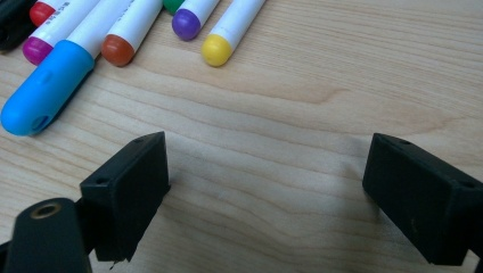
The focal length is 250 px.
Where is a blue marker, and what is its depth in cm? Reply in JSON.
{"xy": [49, 85], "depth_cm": 10.9}
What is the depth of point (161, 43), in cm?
14.0
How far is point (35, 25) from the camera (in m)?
0.141
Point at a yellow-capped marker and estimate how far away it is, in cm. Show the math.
Pixel: (220, 47)
Opposite edges: (219, 21), (242, 35)
Apparent span = √((242 - 219)² + (35 - 21)²) = 27 px
Physical span ≈ 1.4 cm
Distance from the camera = focal length · physical span / apparent span = 250 · 1.4 / 27 = 13.0 cm
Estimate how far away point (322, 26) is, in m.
0.146
